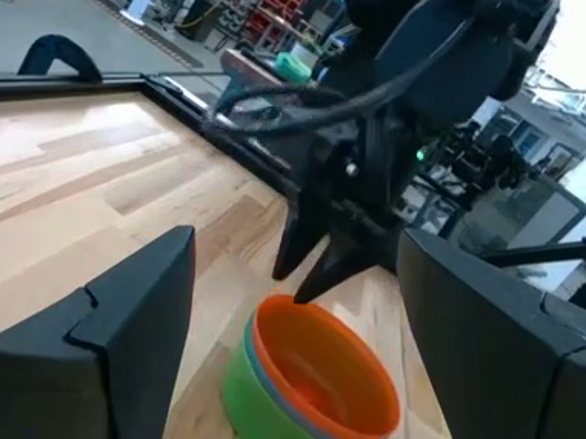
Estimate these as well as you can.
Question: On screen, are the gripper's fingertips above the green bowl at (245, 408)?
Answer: Yep.

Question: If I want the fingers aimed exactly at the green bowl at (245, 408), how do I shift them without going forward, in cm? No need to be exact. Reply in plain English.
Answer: The lateral and vertical move bringing the gripper in line with the green bowl at (245, 408) is 2 cm left and 20 cm down.

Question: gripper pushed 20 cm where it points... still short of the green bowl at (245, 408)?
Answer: nope

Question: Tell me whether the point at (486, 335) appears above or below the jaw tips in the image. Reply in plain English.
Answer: The point at (486, 335) appears below the jaw tips in the image.

